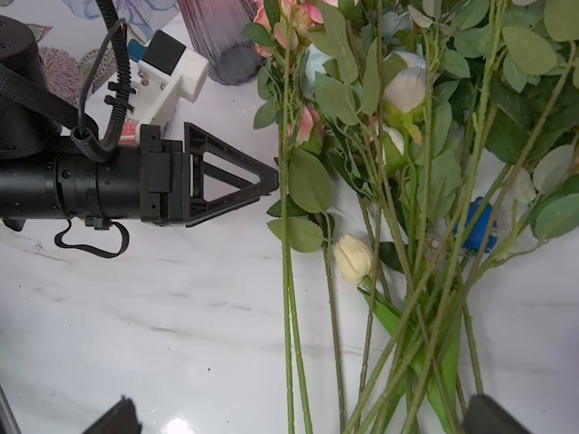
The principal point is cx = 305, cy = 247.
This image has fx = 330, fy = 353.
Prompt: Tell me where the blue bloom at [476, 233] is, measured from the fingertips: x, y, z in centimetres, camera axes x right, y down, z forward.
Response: (14.9, -5.2, 18.4)

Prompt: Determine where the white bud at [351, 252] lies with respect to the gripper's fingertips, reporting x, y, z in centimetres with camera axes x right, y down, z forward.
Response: (4.6, -3.7, 19.8)

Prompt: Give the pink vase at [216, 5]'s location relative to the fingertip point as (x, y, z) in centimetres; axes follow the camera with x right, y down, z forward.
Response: (-9.9, -30.6, 30.0)

